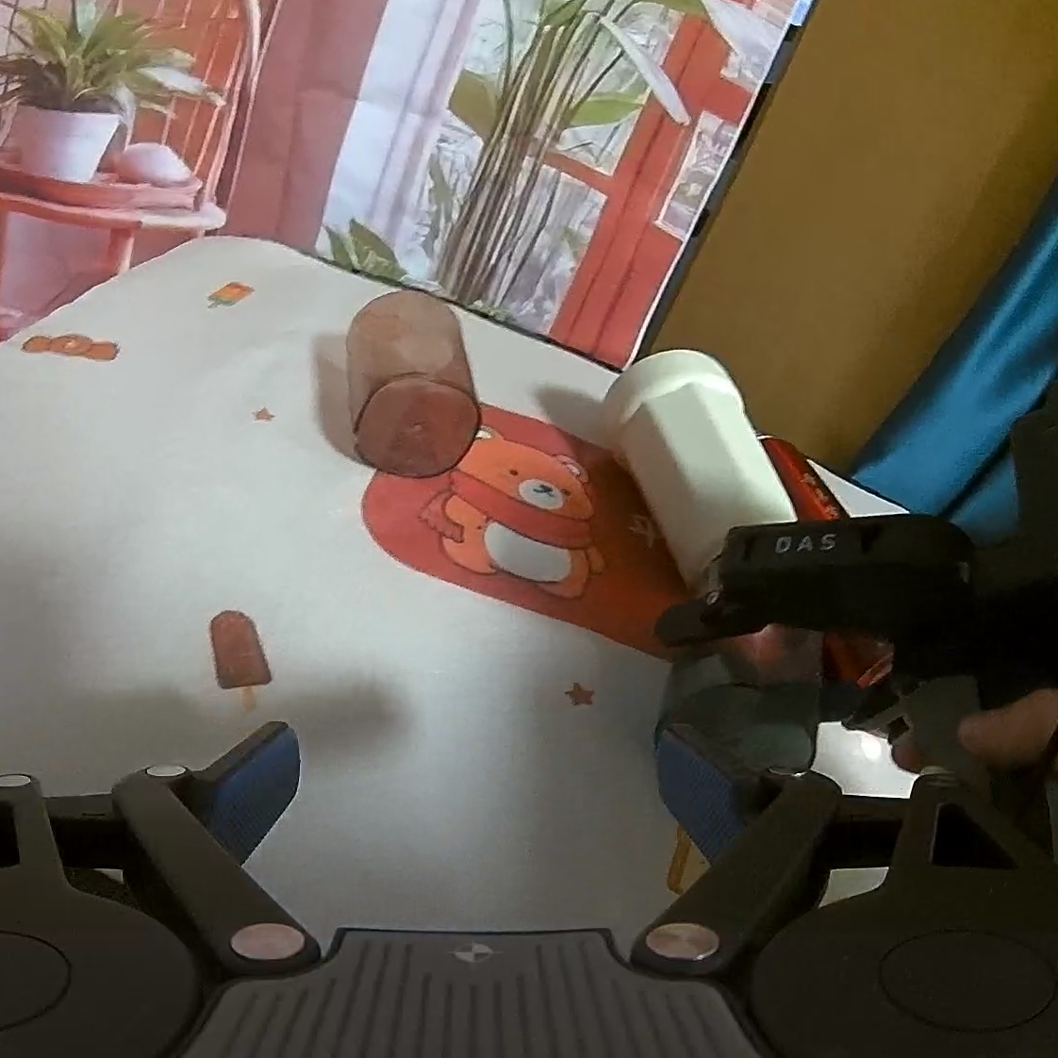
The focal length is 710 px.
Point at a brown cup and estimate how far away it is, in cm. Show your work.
Position in the image: (417, 415)
Edges: (349, 393), (470, 375)
Apparent size = sqrt((470 - 349)^2 + (393 - 375)^2) = 122 px
Real size ≈ 6.2 cm
Distance from the camera = focal length * real size / apparent size = 710 * 6.2 / 122 = 36.1 cm
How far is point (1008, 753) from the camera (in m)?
0.166
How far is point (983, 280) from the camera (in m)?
0.481
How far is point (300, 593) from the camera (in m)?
0.283
